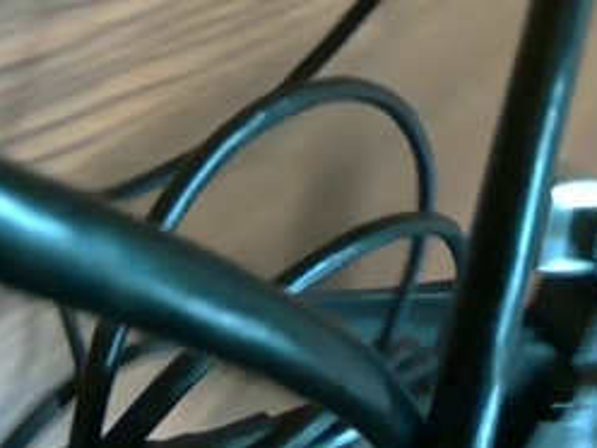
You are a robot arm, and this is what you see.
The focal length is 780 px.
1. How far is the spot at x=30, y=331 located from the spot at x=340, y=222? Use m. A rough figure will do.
That's roughly 0.17 m.
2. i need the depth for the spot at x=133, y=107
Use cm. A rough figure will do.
I'd estimate 31 cm.
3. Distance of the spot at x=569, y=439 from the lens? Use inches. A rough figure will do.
About 11 in.
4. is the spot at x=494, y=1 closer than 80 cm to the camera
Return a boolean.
true
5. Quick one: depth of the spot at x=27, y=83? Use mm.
About 280 mm.
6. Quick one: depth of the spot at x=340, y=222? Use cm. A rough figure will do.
Somewhere near 42 cm.
